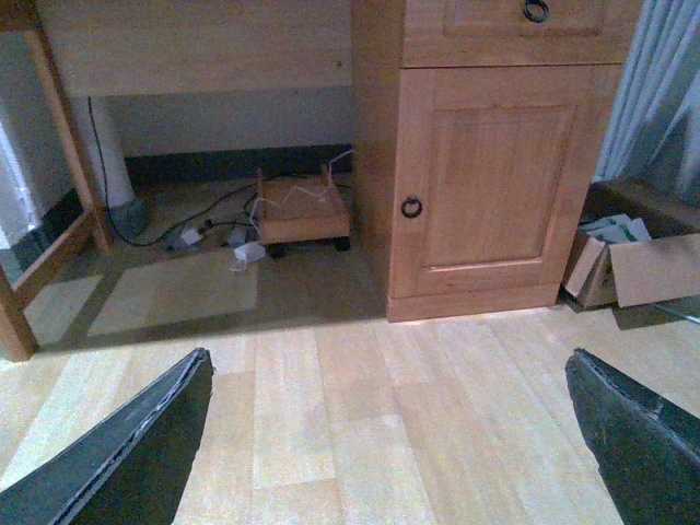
Which one's nearer, the point at 281,333 or the point at 154,430?
the point at 154,430

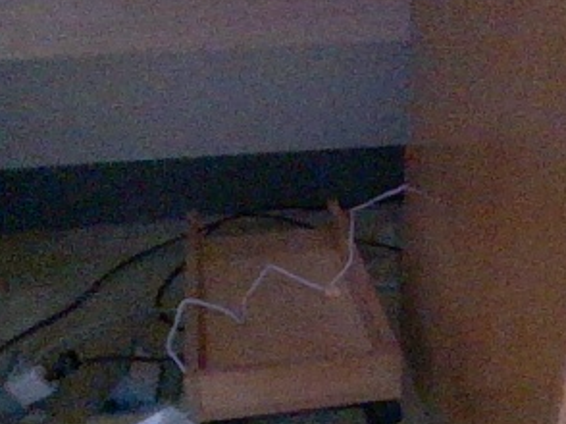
Which one's nearer, the point at 553,174 or the point at 2,365?
the point at 553,174

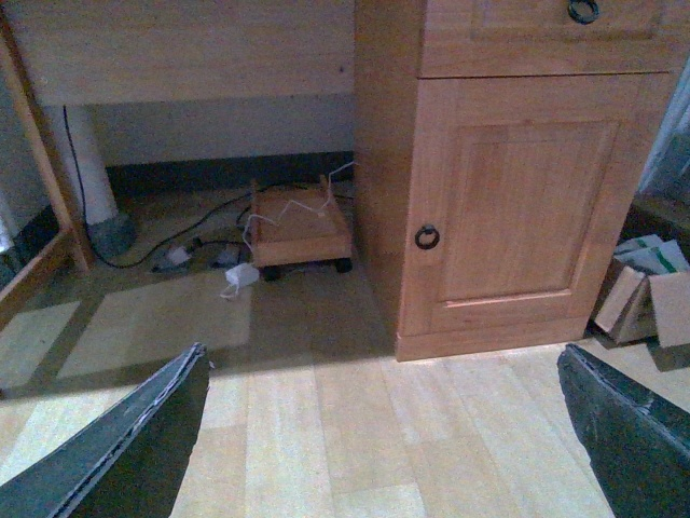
Which one's nearer, the point at 300,329 or the cupboard door at 518,195?
the cupboard door at 518,195

